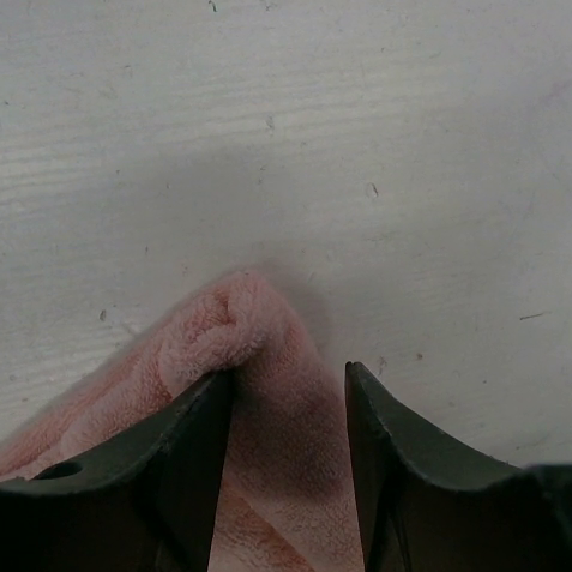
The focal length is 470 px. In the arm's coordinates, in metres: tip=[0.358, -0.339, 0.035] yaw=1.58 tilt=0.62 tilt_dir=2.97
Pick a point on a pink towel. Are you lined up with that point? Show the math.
Pink towel: pixel (287, 521)
Where the gripper would land if lowered vertically: (287, 361)
Offset right in the picture ≈ 0.000 m
Offset up in the picture ≈ -0.062 m
Picture right, in the arm's axes = (cos(yaw), sin(yaw)) = (cos(1.58), sin(1.58)) = (-0.009, 1.000)
Picture up, in the arm's axes = (-sin(yaw), cos(yaw)) = (-1.000, -0.009)
Move = offset right × picture right + offset up × picture up = 0.000 × (-0.009, 1.000) + (-0.062) × (-1.000, -0.009) = (0.062, 0.001) m
New position = tip + move = (0.358, -0.339) + (0.062, 0.001) = (0.420, -0.338) m
Distance to move = √(0.062² + 0.001²) = 0.062 m
Lined up (within 0.02 m)? 0.062 ≥ 0.02, so no
